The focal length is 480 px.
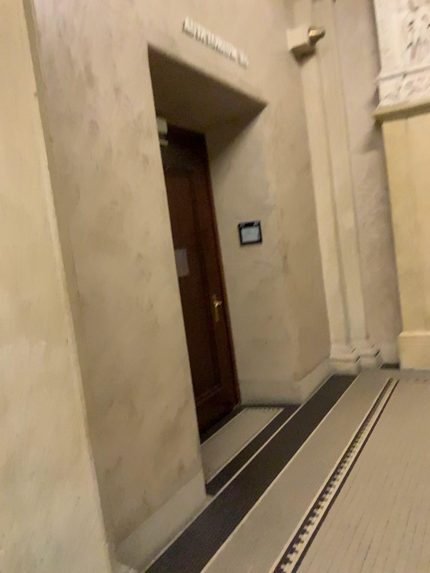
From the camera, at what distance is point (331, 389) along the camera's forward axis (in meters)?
4.56

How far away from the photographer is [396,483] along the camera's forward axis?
2.77 metres

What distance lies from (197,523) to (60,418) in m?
1.47

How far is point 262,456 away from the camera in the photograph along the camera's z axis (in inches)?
131

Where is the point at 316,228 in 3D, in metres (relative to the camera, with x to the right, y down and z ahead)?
(1.04, -0.59, 4.95)

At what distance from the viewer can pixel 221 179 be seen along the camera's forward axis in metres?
4.35

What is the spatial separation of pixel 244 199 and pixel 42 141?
2.84 meters

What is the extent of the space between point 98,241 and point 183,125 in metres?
2.11

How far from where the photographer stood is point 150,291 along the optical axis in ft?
8.37

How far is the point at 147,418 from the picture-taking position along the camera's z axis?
2449mm

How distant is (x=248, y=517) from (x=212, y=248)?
2.31 meters

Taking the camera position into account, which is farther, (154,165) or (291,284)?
(291,284)

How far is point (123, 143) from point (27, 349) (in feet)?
4.51

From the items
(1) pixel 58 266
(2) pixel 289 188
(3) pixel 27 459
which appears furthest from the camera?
(2) pixel 289 188

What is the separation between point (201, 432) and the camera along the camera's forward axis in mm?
3836

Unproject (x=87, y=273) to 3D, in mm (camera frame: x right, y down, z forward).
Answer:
(-579, -53, 2146)

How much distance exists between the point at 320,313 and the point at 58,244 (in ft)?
12.3

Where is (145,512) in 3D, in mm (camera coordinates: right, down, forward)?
(-350, 1136, 2375)

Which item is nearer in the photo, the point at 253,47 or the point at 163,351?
the point at 163,351

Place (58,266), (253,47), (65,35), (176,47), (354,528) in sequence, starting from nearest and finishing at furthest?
(58,266), (65,35), (354,528), (176,47), (253,47)

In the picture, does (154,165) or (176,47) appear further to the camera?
(176,47)

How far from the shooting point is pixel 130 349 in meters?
2.37

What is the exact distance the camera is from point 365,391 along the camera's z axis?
4355mm
